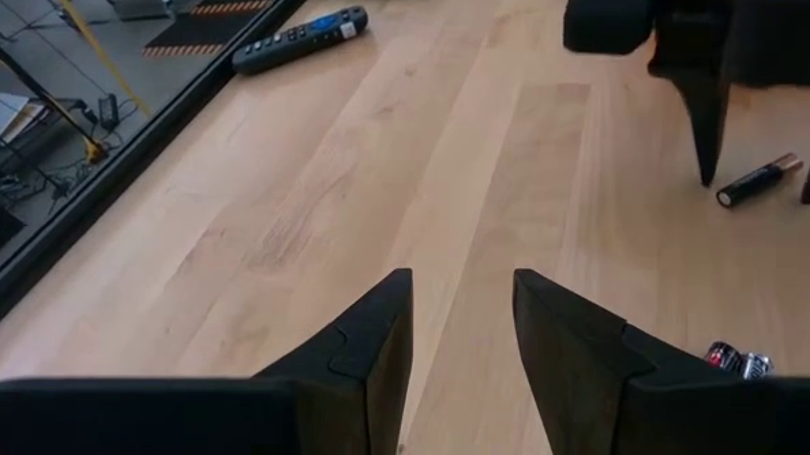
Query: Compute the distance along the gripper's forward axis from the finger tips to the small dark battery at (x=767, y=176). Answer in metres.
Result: 0.119
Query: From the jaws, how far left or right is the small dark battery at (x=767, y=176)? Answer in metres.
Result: 0.161 right
